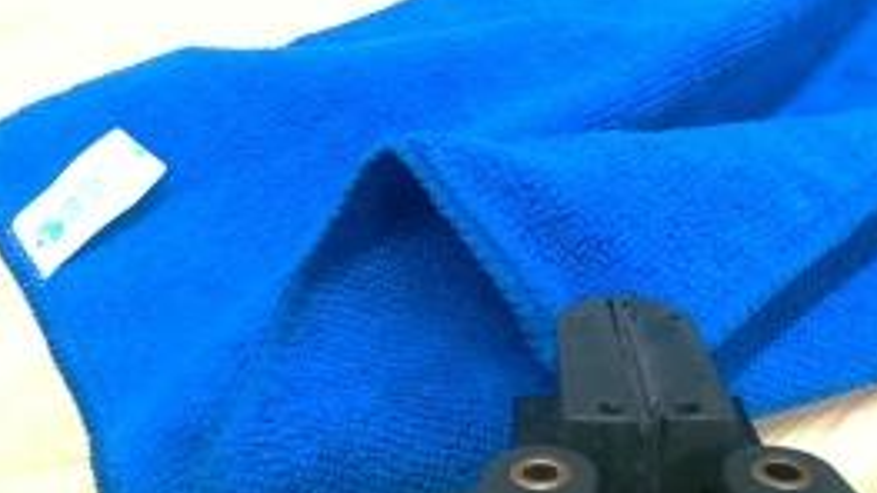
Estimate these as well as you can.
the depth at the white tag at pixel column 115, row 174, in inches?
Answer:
The white tag at pixel column 115, row 174 sits about 6.6 inches away.
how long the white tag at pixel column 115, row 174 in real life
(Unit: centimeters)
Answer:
3.5 centimeters.
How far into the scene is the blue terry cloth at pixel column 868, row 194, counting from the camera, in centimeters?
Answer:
Approximately 16.1 centimeters.
